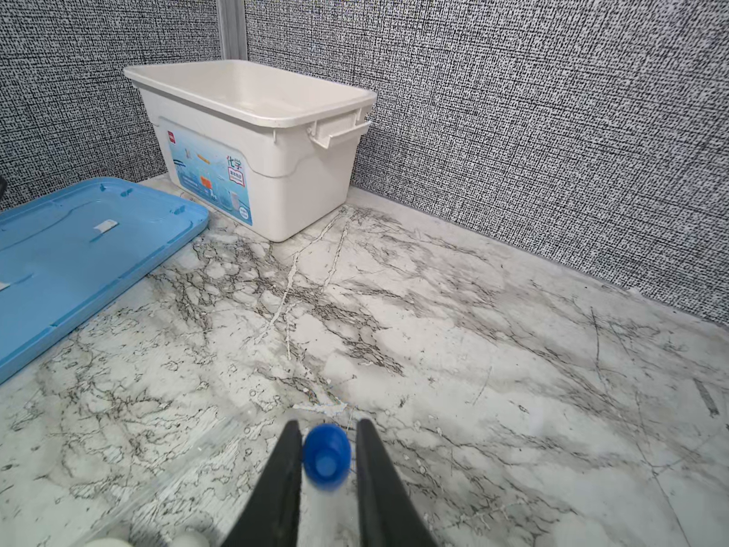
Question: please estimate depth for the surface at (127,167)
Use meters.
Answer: 0.545

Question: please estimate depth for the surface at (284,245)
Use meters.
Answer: 0.438

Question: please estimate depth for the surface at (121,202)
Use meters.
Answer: 0.445

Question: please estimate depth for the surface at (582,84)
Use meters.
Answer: 0.442

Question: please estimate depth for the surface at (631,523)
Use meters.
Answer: 0.258

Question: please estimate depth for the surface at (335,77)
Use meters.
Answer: 0.588

